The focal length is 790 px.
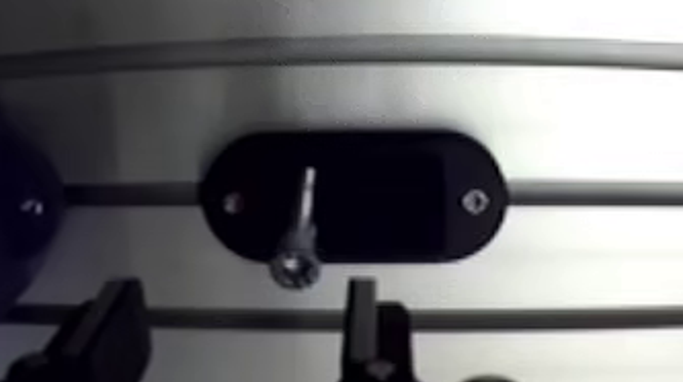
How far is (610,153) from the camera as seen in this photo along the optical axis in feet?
0.862

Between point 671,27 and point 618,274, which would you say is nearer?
point 671,27

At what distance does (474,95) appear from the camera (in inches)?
10.26

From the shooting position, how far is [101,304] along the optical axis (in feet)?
0.527

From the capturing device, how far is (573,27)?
25.0cm

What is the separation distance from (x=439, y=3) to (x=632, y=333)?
5.70 inches

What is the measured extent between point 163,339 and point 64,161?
79mm

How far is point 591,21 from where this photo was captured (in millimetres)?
249

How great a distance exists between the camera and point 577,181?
10.68 inches

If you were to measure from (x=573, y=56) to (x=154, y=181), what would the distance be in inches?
6.05

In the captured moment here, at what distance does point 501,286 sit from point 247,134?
0.106 metres

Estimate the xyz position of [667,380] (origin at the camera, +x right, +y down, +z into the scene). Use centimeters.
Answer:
(13.1, 7.6, 29.0)

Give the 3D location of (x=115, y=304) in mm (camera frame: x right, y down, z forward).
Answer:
(-48, 24, 162)

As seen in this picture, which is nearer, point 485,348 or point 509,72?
point 509,72

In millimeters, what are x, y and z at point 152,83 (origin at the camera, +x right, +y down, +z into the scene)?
(-66, -38, 267)

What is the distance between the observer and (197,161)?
0.902 feet

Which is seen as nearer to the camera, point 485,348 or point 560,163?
point 560,163

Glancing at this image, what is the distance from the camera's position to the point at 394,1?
253 millimetres

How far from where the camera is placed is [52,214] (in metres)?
0.275

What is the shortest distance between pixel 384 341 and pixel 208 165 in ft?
0.459
